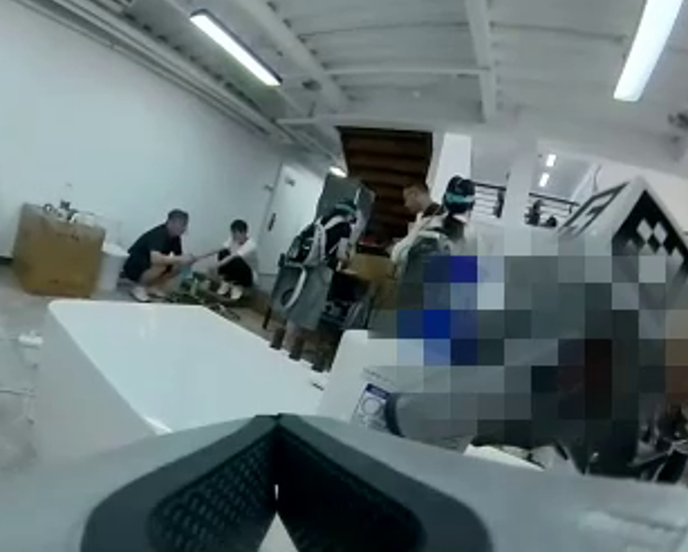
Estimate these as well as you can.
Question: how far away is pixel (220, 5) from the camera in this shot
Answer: 2.40 meters

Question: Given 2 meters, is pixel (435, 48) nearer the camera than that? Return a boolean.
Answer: False

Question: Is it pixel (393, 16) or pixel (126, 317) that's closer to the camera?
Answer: Pixel (126, 317)

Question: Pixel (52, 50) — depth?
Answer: 2.09 meters

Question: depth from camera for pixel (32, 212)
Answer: 2.16 meters

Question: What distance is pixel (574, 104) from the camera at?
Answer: 2.71 meters

